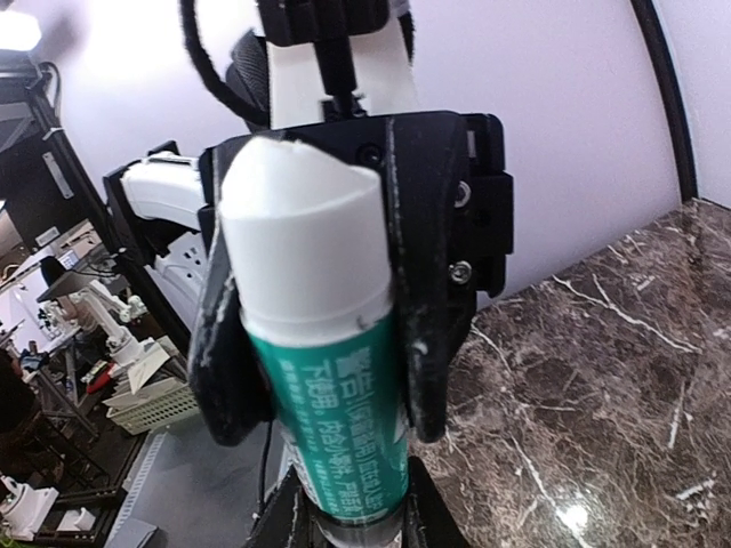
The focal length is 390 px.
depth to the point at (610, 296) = 47.6 centimetres
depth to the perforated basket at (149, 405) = 71.7 centimetres
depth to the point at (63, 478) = 191.5 centimetres
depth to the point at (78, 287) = 87.0 centimetres
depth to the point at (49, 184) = 61.7 centimetres
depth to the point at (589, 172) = 56.4 centimetres
